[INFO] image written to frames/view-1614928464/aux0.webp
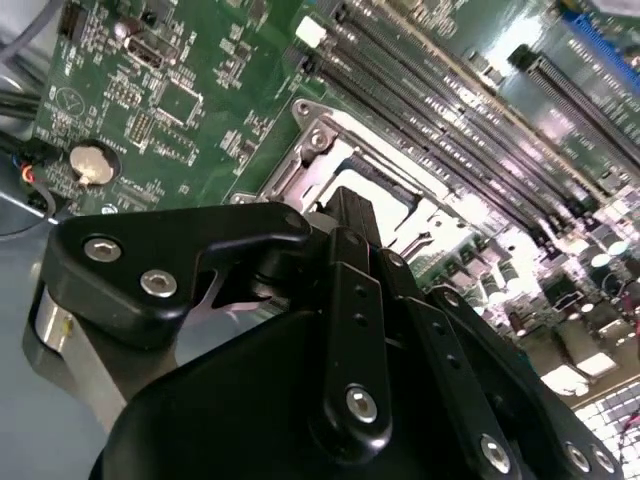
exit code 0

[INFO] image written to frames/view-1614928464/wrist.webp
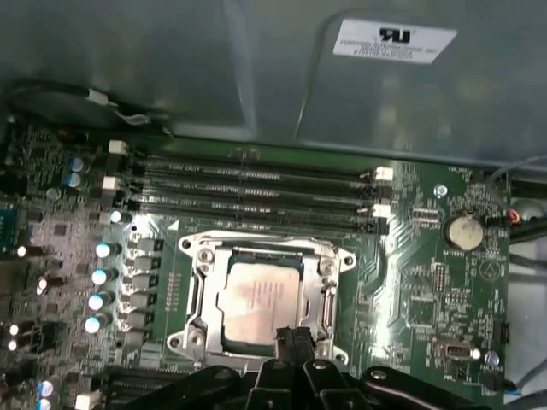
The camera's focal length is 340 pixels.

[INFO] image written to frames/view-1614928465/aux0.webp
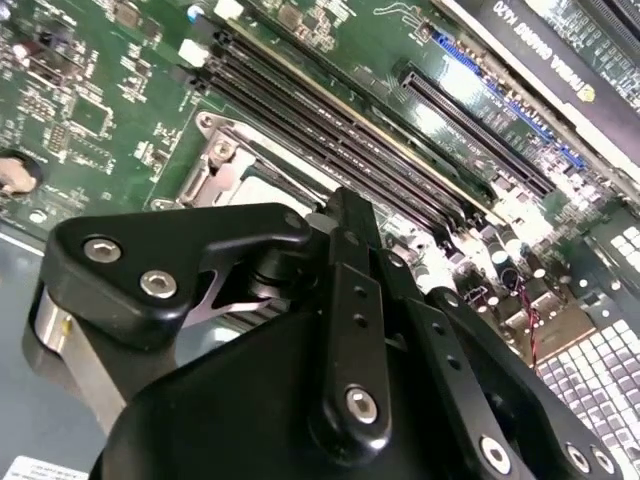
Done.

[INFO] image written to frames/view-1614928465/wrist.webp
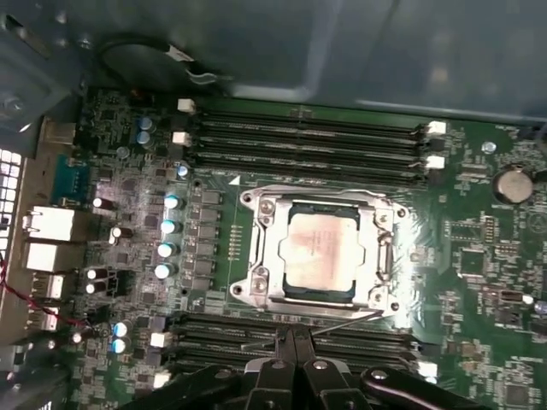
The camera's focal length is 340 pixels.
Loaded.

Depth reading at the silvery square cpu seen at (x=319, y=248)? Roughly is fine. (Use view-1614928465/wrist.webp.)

197mm.

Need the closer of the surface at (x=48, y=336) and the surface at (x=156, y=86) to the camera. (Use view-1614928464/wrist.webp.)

The surface at (x=156, y=86).

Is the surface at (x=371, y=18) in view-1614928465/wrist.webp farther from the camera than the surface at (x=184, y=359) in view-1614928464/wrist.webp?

No.

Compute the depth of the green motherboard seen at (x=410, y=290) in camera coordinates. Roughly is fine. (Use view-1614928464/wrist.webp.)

197mm.

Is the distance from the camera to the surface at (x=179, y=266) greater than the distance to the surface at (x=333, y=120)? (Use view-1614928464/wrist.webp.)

Yes.

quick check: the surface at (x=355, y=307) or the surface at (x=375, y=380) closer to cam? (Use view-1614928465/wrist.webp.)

The surface at (x=375, y=380).

